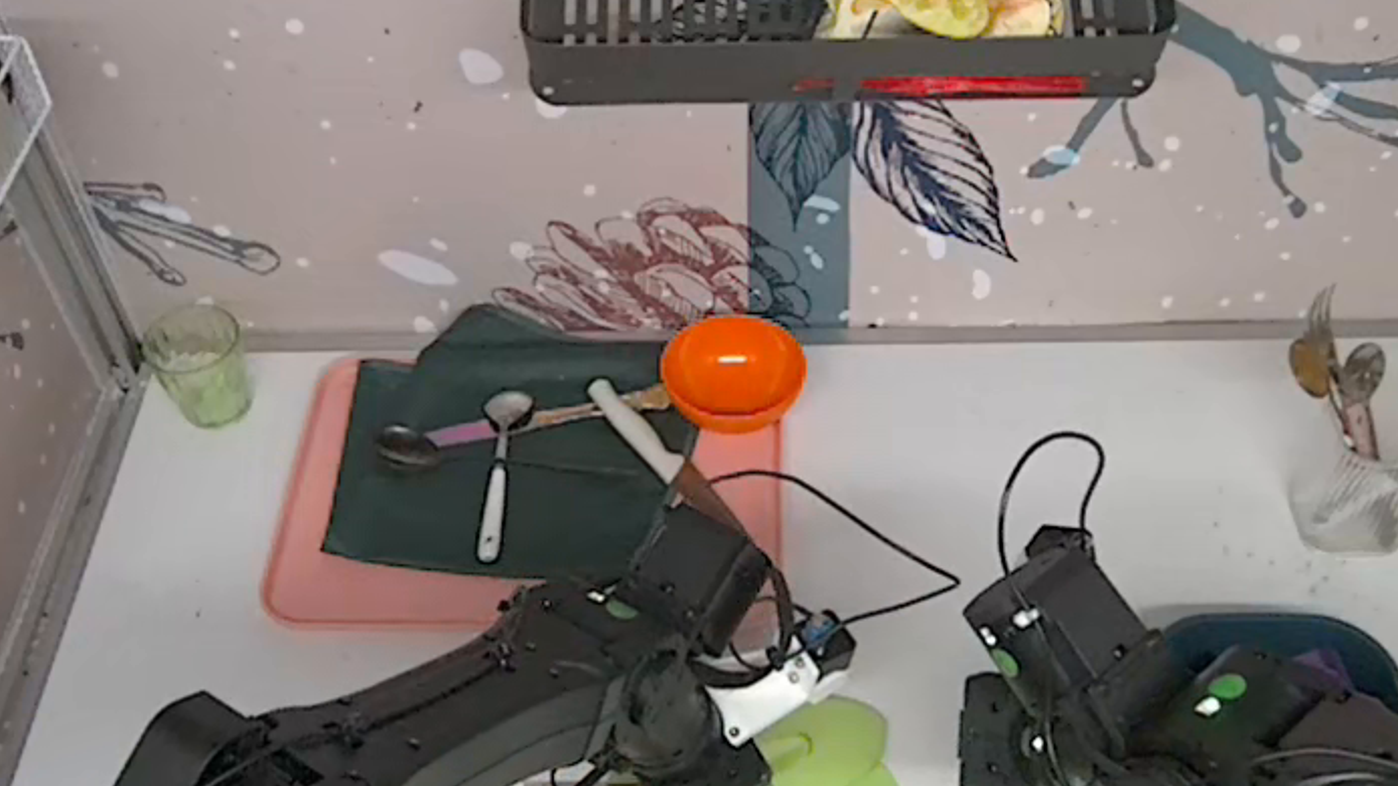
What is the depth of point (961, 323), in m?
1.26
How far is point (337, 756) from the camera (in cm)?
53.2
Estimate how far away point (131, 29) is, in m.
1.07
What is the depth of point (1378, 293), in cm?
123.6
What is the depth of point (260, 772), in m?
0.52
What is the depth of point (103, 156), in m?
1.14
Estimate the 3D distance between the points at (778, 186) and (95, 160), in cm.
53.7
